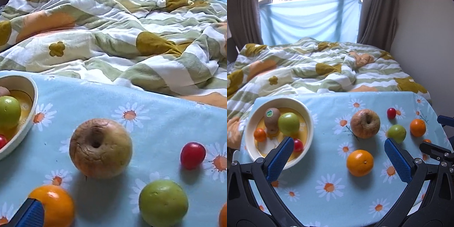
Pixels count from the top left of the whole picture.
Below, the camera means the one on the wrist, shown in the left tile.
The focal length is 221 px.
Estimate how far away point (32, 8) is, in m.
0.88
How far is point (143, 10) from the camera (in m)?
0.91
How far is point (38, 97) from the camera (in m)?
0.37
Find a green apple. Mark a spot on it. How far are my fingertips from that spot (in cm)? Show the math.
Where the fingertips would meet: pixel (136, 200), depth ~ 12.9 cm
Green apple: pixel (162, 203), depth ~ 20.5 cm
Forward = object depth - fingertip depth = 20.5 - 12.9 = 7.6 cm
Right of the fingertips ~ 2.6 cm
Down from the fingertips ~ 2.5 cm
Distance = sqrt(forward**2 + right**2 + down**2) = sqrt(7.6**2 + 2.6**2 + 2.5**2) = 8.4 cm
